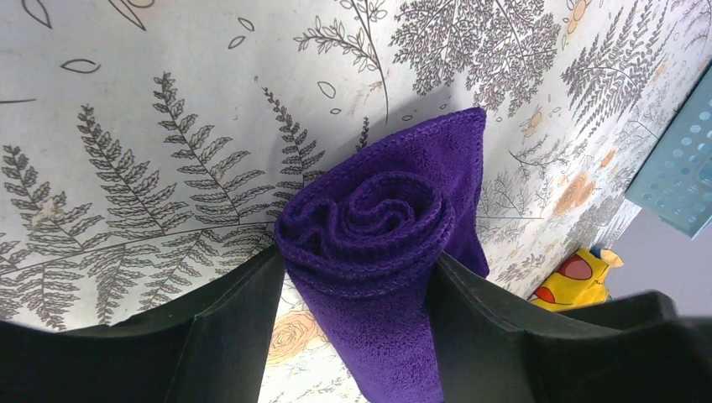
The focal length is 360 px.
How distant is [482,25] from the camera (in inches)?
5.90

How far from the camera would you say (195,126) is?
10.3 cm

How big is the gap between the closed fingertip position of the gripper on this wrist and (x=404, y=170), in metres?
0.040

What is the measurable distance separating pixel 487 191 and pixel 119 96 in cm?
20.3

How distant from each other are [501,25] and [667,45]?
0.744ft

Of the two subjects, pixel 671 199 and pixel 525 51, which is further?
pixel 671 199

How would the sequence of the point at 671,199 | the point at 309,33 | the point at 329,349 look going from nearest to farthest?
1. the point at 309,33
2. the point at 329,349
3. the point at 671,199

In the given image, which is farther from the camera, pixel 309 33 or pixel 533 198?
pixel 533 198

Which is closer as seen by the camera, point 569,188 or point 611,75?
point 611,75

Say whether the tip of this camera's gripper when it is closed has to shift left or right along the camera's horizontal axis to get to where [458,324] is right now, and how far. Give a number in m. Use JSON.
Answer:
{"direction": "right", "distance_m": 0.030}

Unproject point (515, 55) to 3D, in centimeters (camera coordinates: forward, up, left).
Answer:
(17.4, 7.2, -7.7)

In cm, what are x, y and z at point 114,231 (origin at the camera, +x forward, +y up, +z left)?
(10.6, -0.8, 7.2)

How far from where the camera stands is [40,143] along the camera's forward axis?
85mm

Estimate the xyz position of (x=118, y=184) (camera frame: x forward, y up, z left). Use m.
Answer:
(0.099, 0.006, 0.066)

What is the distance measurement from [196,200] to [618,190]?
19.14 inches

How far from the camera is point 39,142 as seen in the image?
0.084m

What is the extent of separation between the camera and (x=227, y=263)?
0.451 ft

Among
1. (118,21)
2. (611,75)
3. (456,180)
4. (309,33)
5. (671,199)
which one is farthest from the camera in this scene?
(671,199)

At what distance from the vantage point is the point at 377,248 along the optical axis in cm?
12.0

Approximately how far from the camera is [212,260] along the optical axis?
0.133 metres

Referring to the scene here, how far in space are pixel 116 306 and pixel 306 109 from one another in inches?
3.60

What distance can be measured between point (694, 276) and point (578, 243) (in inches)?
12.23

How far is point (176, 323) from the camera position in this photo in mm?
69

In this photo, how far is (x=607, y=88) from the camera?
258mm

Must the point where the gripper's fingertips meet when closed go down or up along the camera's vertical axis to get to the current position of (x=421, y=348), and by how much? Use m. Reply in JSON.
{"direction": "down", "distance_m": 0.040}

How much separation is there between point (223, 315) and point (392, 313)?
0.210 feet

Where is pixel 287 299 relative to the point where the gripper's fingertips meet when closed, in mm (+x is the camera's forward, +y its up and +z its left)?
(21, -25, 30)
